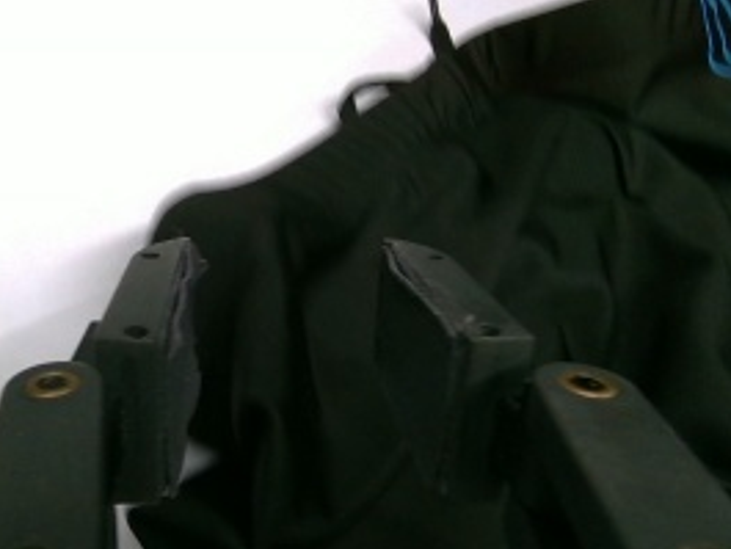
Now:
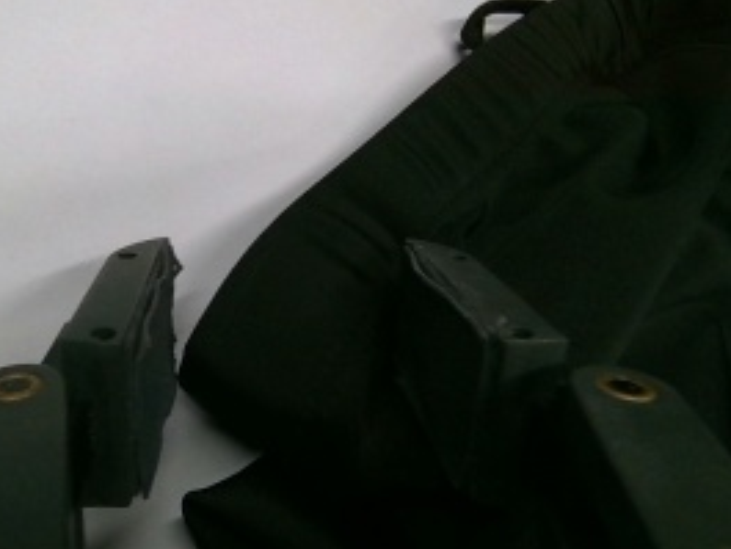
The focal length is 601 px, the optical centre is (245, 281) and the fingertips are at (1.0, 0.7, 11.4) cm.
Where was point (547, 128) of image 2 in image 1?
[413, 172]
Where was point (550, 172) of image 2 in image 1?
[417, 205]
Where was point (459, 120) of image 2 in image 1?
[353, 165]
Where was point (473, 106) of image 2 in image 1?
[360, 156]
